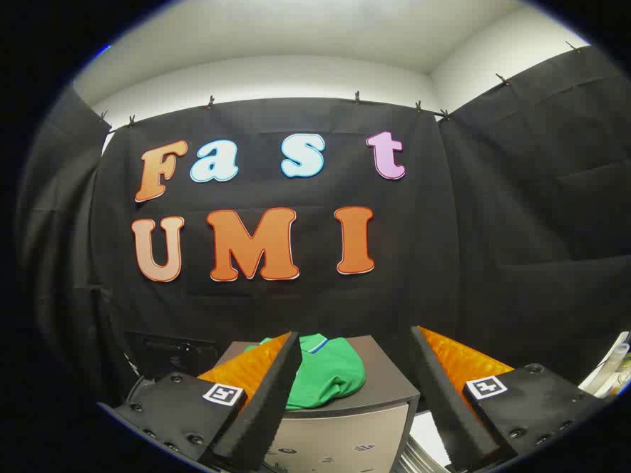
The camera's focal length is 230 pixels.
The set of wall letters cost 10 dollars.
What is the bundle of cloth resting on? The cloth is resting on top of a low cabinet.
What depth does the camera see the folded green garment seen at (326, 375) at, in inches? 15.4 in
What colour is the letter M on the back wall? Orange
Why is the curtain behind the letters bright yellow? It isn't yellow; it's black.
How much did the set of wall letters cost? The set of wall letters cost 10 dollars.
